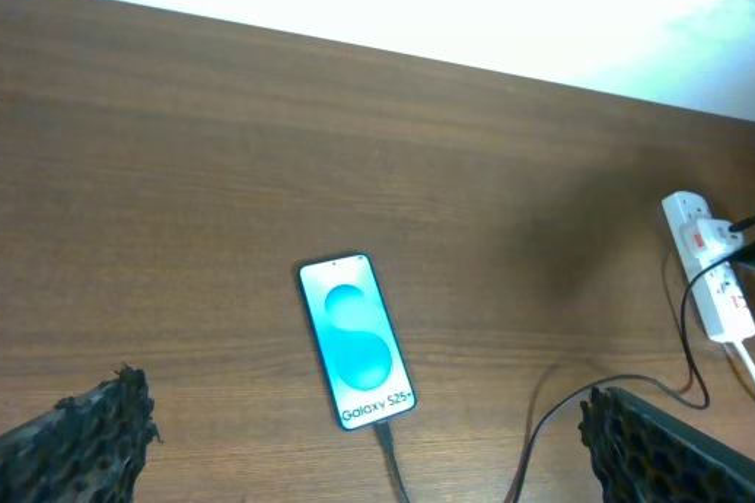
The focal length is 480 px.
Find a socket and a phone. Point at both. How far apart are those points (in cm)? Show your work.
Socket: pixel (728, 320), depth ≈ 58.4 cm
Phone: pixel (351, 325), depth ≈ 45.4 cm
Difference in the image plane ≈ 46.2 cm
Depth difference = 58.4 - 45.4 = 13.0 cm
Straight-line distance = sqrt(difference in the image plane^2 + depth difference^2) = sqrt(46.2^2 + 13.0^2) = 48.0 cm
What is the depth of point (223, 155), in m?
0.495
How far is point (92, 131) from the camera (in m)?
0.462
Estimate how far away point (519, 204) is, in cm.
59.1
